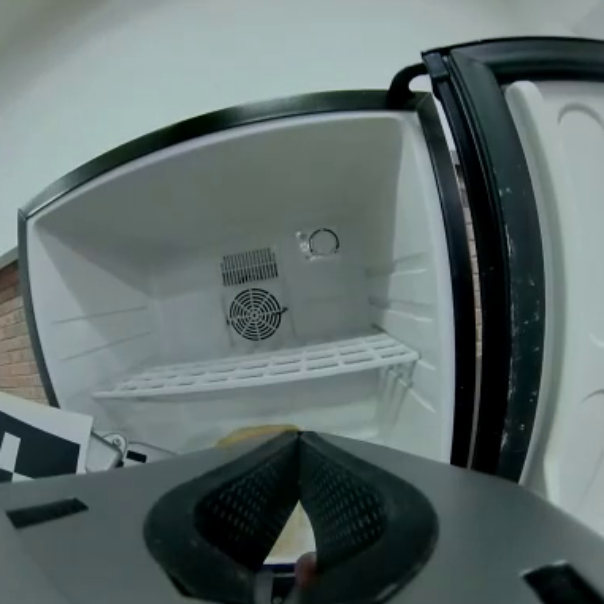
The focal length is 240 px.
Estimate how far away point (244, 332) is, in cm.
37.4
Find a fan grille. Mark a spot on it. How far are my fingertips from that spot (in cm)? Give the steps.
Where the fingertips would meet: pixel (293, 423), depth ~ 10.7 cm
Fan grille: pixel (256, 311), depth ~ 37.1 cm
Forward = object depth - fingertip depth = 37.1 - 10.7 = 26.4 cm
Right of the fingertips ~ -7.6 cm
Down from the fingertips ~ -5.3 cm
Total distance = sqrt(forward**2 + right**2 + down**2) = sqrt(26.4**2 + (-7.6)**2 + (-5.3)**2) = 28.0 cm
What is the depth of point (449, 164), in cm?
14.5
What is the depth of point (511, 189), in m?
0.097
